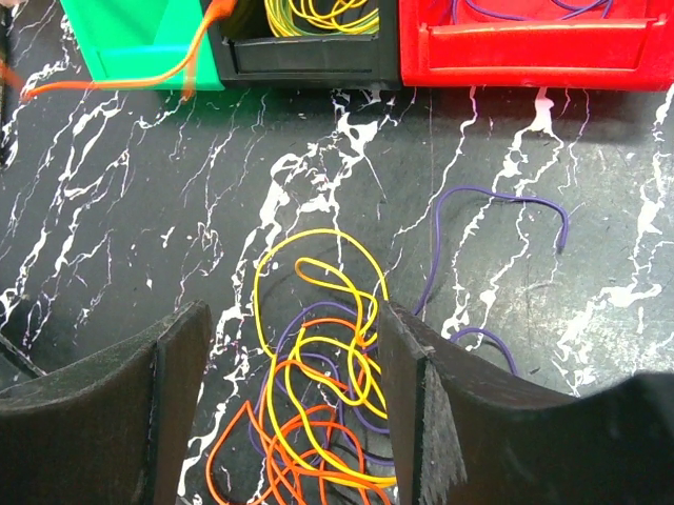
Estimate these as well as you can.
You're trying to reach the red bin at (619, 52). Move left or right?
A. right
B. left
A
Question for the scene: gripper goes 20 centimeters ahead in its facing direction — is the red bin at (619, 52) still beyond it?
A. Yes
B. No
B
